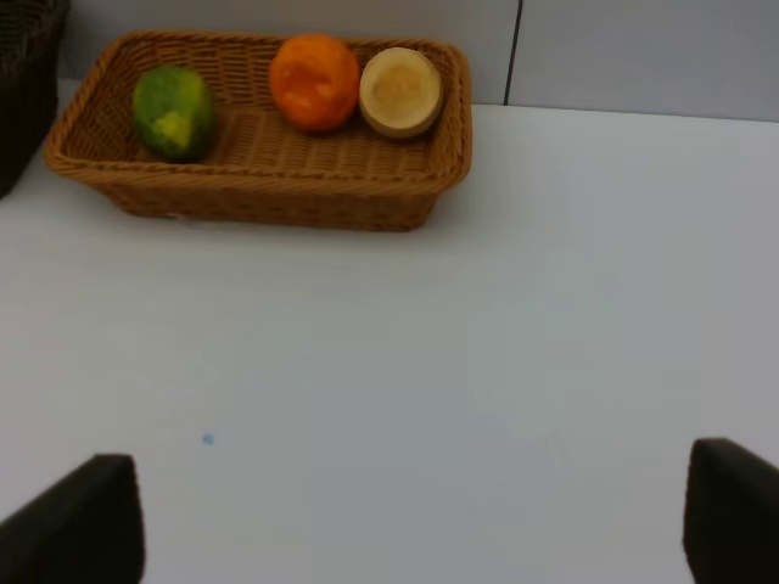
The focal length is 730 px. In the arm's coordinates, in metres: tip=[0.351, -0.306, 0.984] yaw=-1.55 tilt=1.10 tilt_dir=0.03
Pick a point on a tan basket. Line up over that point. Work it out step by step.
Tan basket: at (269, 173)
Where the gripper would land: below the image
Gap right in the image: about -0.086 m
Gap up in the image: about 0.328 m
Image right, in the arm's axes = (cos(yaw), sin(yaw)) = (cos(-1.55), sin(-1.55)) = (0.021, -1.000)
Image up, in the arm's axes = (-sin(yaw), cos(yaw)) = (1.000, 0.021)
Move = gap right * image right + gap up * image up = -0.086 * (0.021, -1.000) + 0.328 * (1.000, 0.021) = (0.326, 0.093) m
Target = tip + move = (0.351, -0.306) + (0.326, 0.093) = (0.677, -0.213) m
Length of the move = sqrt(0.326^2 + 0.093^2) = 0.339 m
Lined up before moving (within 0.02 m)? 0.339 >= 0.02, so no
